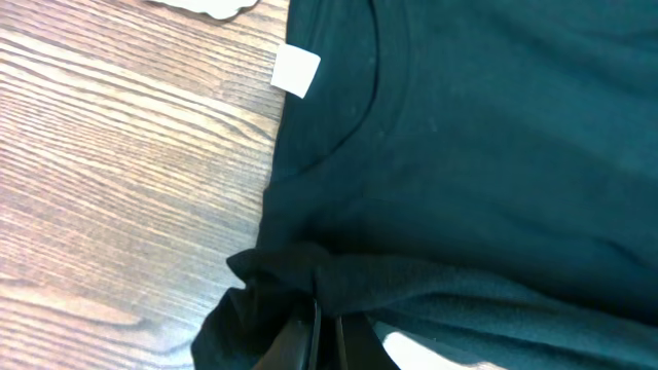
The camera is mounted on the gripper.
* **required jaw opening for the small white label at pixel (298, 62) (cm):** 2.5
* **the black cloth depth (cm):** 22.5
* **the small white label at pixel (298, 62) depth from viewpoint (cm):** 20.9
